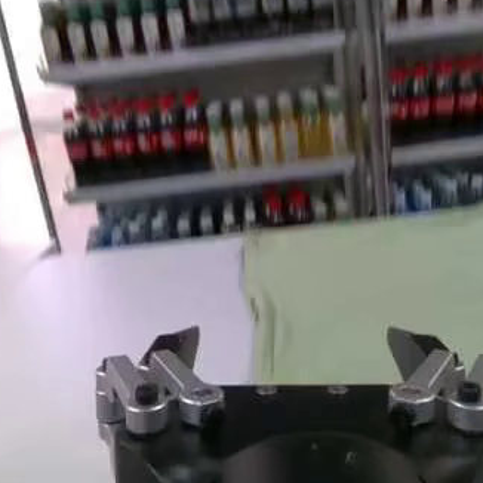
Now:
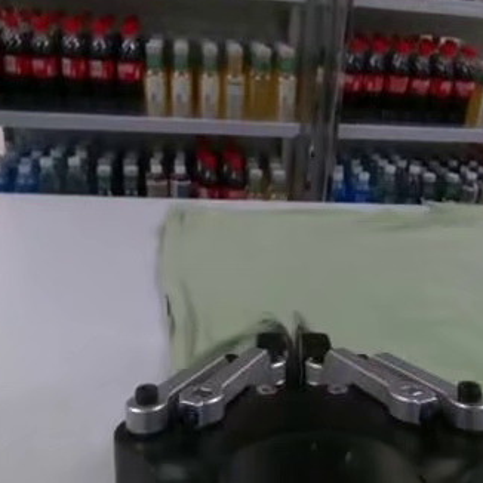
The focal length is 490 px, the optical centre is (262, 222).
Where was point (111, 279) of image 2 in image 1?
[184, 297]
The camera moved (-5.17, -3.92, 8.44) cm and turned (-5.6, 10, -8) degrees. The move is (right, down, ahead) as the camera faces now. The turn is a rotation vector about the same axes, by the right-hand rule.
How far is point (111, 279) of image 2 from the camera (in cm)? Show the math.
In image 1: (184, 297)
Lens distortion: small
Without the rotation = (184, 297) rotated by (5.6, -10, 8) degrees = (87, 233)
Disparity in y = 233 − 279 = -46 px
Pixels from centre = 233 − 222 = 11 px
Depth = (focal length × move down − pixels from centre × move ahead) ÷ disparity = (490 × (-3.92) − 11 × 8.44) ÷ (-46) = (-1920.8 − 92.84) ÷ (-46) = -2013.64 ÷ (-46) = 43.8 cm
